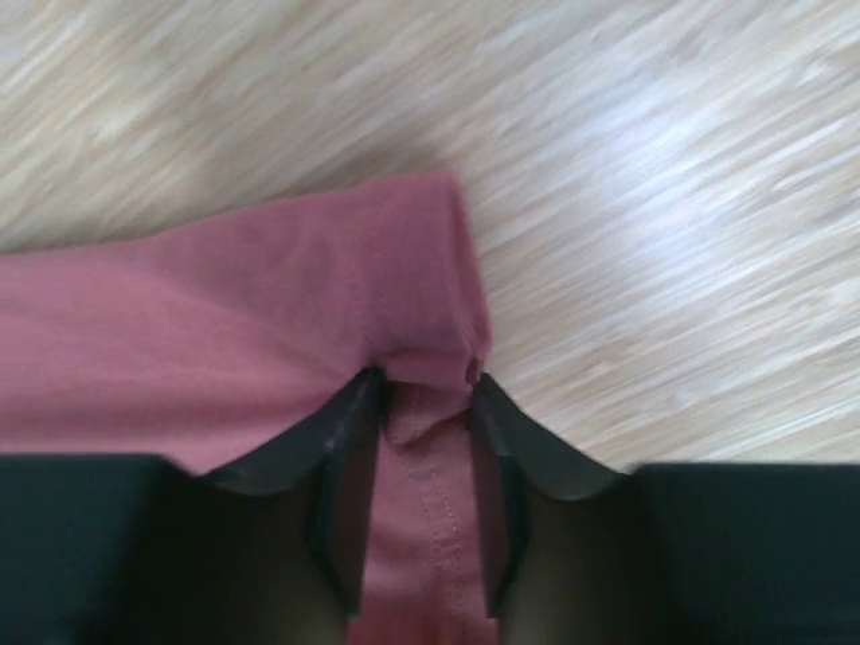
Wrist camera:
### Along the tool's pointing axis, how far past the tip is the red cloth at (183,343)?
0.8 centimeters

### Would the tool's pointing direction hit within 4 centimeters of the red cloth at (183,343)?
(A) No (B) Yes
(A)

